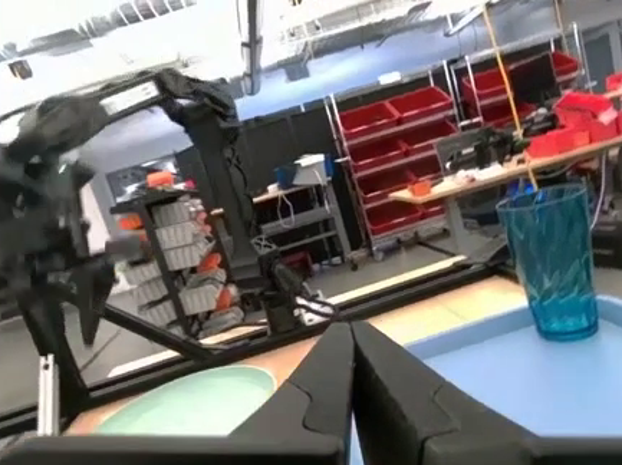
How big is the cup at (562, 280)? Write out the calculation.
Real size ≈ 16.8 cm
Edges: (539, 189), (578, 339)
Apparent size = √((578 - 539)² + (339 - 189)²) = 155 px
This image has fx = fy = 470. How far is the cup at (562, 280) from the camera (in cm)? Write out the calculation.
Depth = focal length × real size / apparent size = 470 × 16.8 / 155 = 50.9 cm
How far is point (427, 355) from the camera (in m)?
0.55
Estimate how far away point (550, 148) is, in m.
2.40
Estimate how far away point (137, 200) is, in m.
2.43
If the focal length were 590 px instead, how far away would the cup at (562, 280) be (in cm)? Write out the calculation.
Depth = focal length × real size / apparent size = 590 × 16.8 / 155 = 63.9 cm
